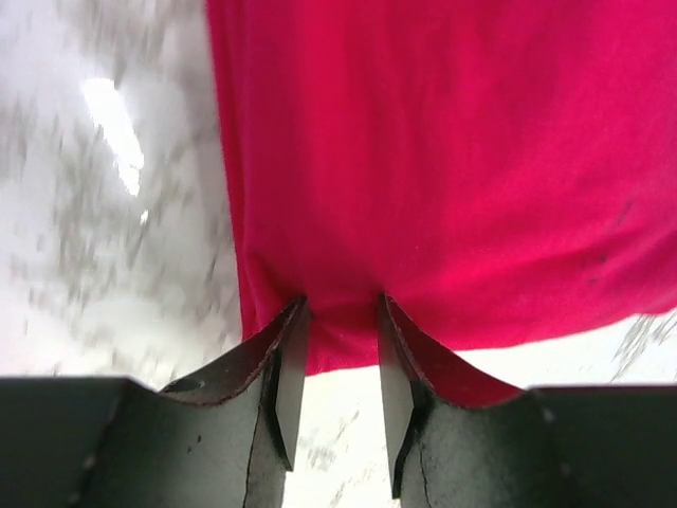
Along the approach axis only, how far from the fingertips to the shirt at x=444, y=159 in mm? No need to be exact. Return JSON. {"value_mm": 32}
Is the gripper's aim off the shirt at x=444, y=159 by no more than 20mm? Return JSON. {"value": false}
